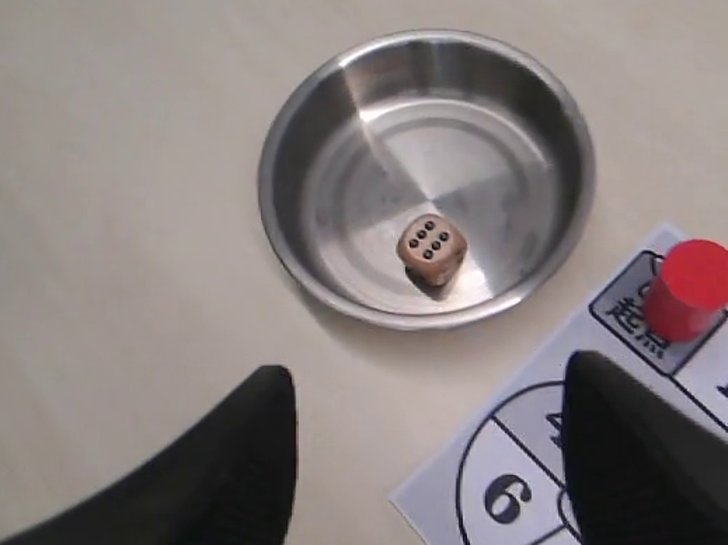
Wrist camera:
the die width (inches) = 1.4
estimated depth of the die (inches) = 14.2
